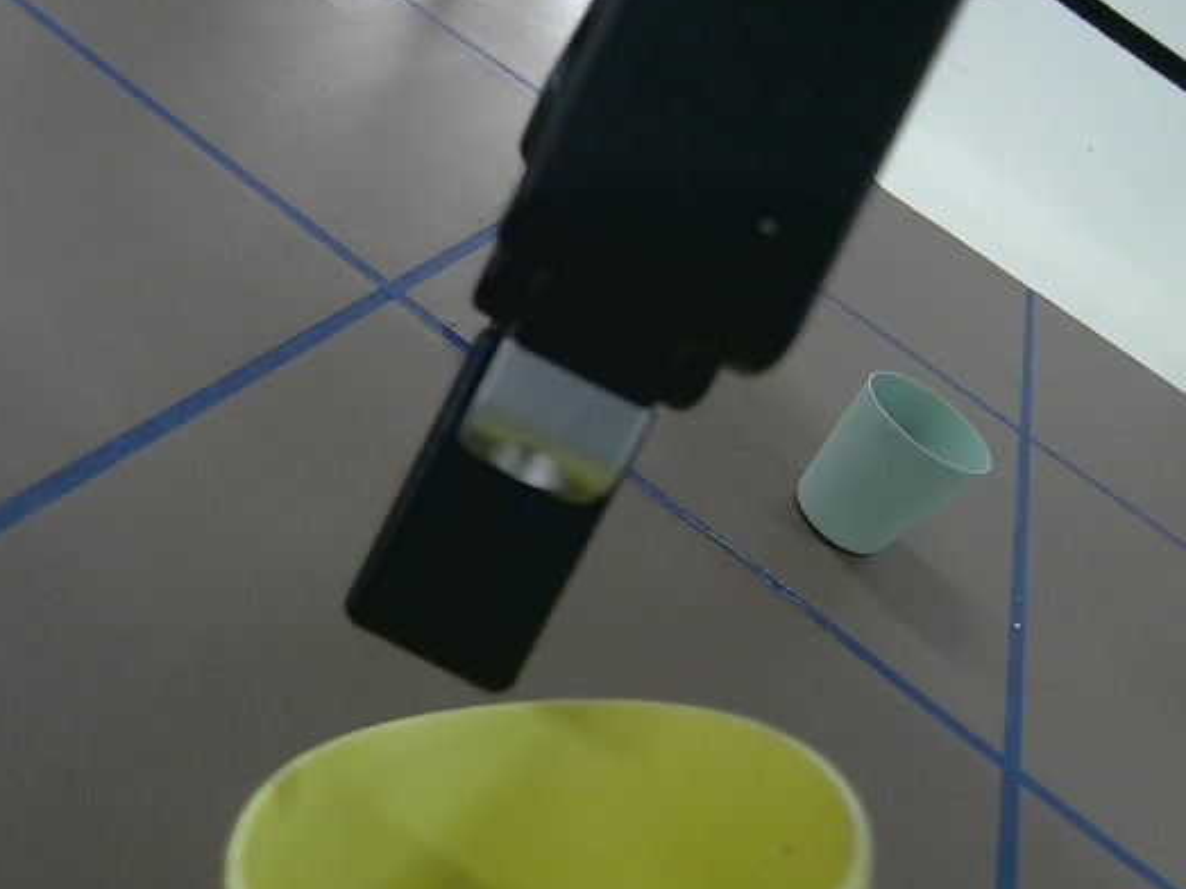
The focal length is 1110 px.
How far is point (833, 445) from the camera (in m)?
0.61
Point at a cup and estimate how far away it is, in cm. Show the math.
Pixel: (901, 452)
Edges: (843, 548), (944, 400)
Size in the image = sqrt((944 - 843)^2 + (548 - 400)^2) = 179 px
Actual size: about 9.8 cm
Depth = focal length * actual size / size in the image = 1110 * 9.8 / 179 = 60.8 cm
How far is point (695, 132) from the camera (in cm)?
11.2
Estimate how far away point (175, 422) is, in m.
0.47
